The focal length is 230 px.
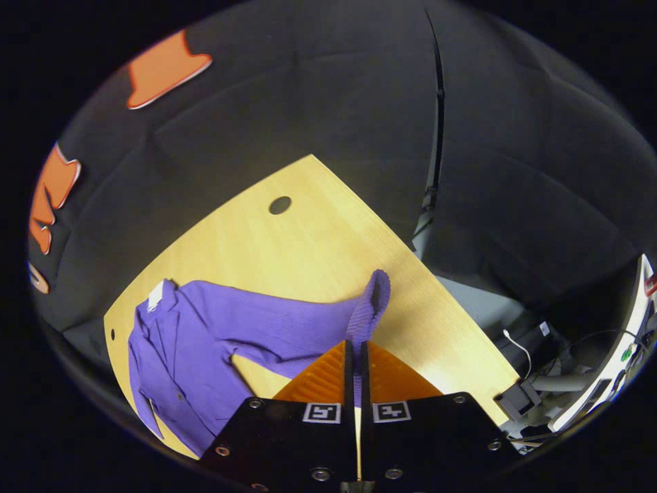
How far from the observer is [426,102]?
16.08 inches

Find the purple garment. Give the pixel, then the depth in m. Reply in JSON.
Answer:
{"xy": [183, 349], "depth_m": 0.331}

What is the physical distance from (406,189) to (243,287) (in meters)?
0.621

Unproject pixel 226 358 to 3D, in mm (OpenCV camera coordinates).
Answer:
(-179, 212, 301)

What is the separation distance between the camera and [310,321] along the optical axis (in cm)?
30.8

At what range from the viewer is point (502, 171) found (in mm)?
463

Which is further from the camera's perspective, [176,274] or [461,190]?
[461,190]

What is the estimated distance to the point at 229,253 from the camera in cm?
44.3

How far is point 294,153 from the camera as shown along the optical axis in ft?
1.726

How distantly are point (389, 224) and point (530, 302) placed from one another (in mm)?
845

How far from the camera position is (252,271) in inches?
15.60

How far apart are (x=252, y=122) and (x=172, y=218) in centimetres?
33.7

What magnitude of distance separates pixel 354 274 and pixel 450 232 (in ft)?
2.226

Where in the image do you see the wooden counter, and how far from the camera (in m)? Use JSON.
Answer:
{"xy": [293, 239], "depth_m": 0.414}

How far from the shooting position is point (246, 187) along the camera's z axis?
1.811 ft

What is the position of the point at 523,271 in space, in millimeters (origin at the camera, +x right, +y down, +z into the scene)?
(789, 109, 628)

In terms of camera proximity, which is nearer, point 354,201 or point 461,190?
point 354,201

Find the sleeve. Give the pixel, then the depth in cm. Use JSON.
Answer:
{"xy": [293, 326], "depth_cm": 31.0}

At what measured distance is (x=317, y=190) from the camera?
0.480 meters

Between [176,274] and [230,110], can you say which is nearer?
[230,110]
